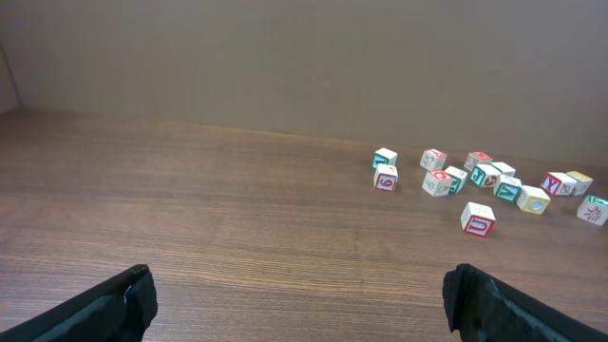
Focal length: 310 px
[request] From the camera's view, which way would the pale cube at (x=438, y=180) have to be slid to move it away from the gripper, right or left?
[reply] Right
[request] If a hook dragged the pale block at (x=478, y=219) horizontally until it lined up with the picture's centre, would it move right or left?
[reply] Left
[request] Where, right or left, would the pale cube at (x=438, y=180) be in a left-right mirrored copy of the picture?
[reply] Left
